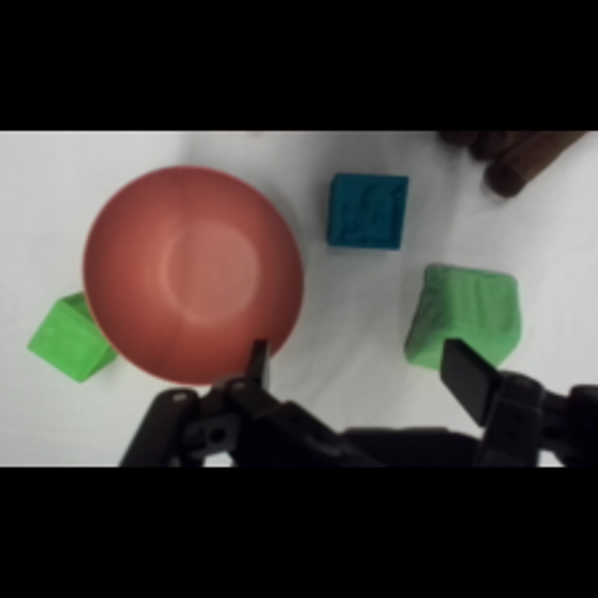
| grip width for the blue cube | 5.8 centimetres |
